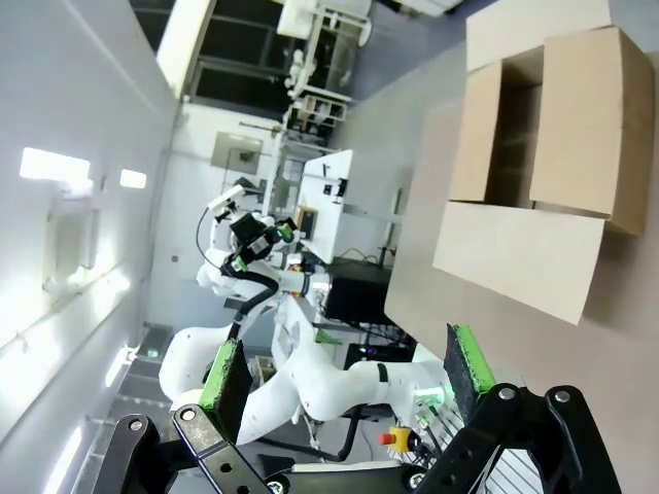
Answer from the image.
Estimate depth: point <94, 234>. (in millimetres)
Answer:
Around 2830 millimetres
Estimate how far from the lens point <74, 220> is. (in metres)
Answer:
Around 2.419 metres
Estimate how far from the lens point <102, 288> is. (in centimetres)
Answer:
Around 323.4 centimetres
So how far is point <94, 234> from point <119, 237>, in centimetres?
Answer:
Around 90.1 centimetres
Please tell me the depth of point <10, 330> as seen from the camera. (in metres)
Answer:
Around 1.590 metres
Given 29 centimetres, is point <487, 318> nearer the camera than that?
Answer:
Nope
